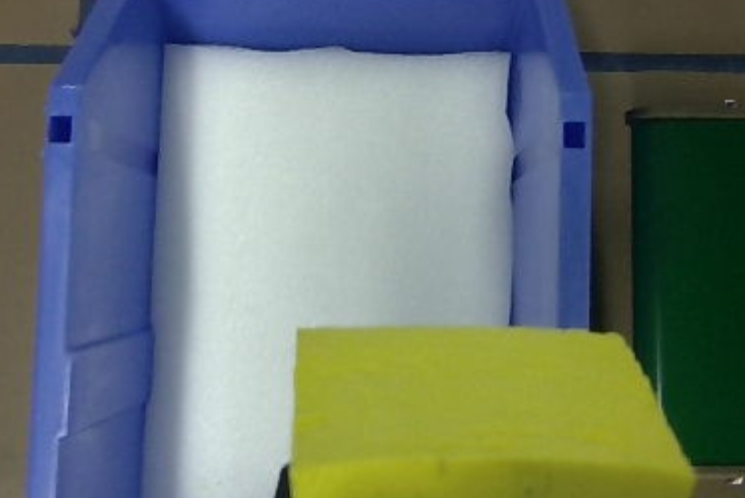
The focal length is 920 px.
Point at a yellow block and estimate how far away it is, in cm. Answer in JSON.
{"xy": [490, 481], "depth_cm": 12.7}
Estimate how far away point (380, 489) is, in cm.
12.7
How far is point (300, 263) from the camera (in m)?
0.441
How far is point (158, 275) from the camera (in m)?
0.438
